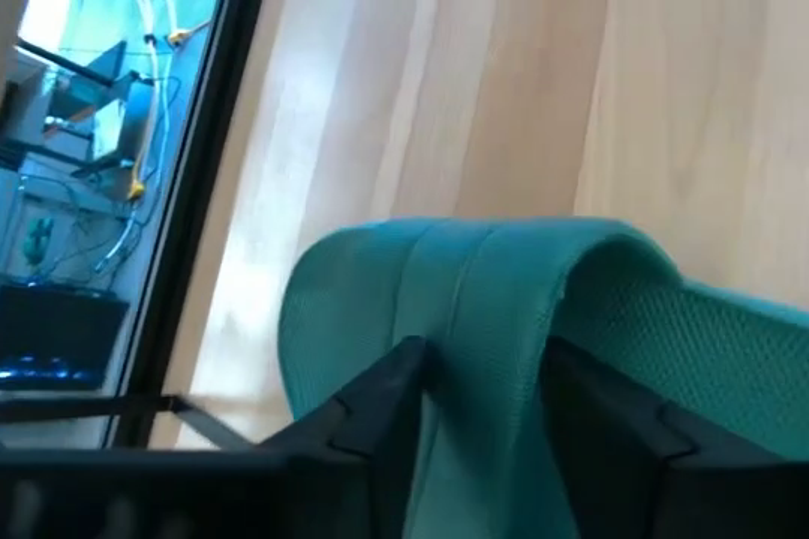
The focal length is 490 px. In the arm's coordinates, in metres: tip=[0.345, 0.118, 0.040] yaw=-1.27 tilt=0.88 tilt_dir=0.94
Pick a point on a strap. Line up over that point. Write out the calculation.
Strap: at (468, 300)
Where the gripper would land: (486, 358)
Gap right in the image ≈ 0.004 m
Gap up in the image ≈ 0.009 m
Image right, in the arm's axes = (cos(yaw), sin(yaw)) = (cos(-1.27), sin(-1.27)) = (0.296, -0.955)
Image up, in the arm's axes = (-sin(yaw), cos(yaw)) = (0.955, 0.296)
Move = gap right × image right + gap up × image up = 0.004 × (0.296, -0.955) + 0.009 × (0.955, 0.296) = (0.010, -0.001) m
New position = tip + move = (0.345, 0.118) + (0.010, -0.001) = (0.355, 0.117) m
Distance to move = √(0.010² + (-0.001)²) = 0.010 m
Lined up already (within 0.02 m)? 0.010 < 0.02, so yes
